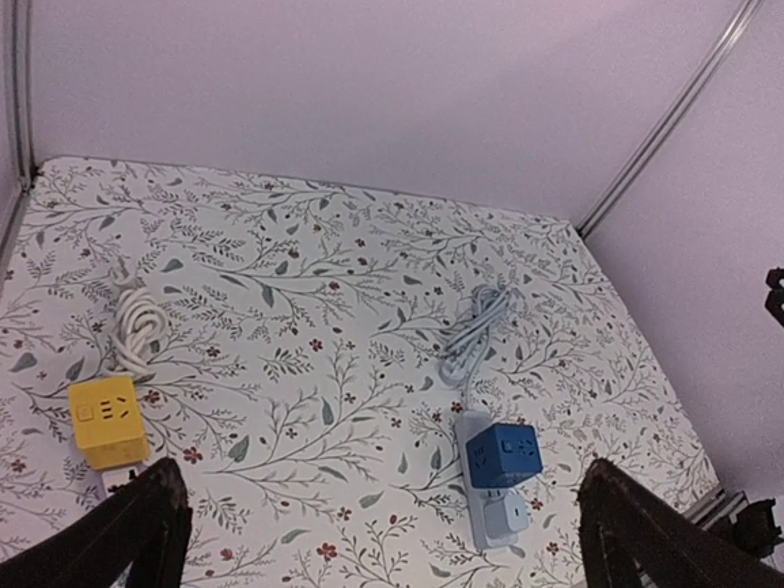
The yellow plug cube is at a depth of 0.313 m.
The axial distance from the jaws to the dark blue cube socket is 0.248 m.
The lateral move that lines the hand up with the dark blue cube socket is 0.127 m to the right.
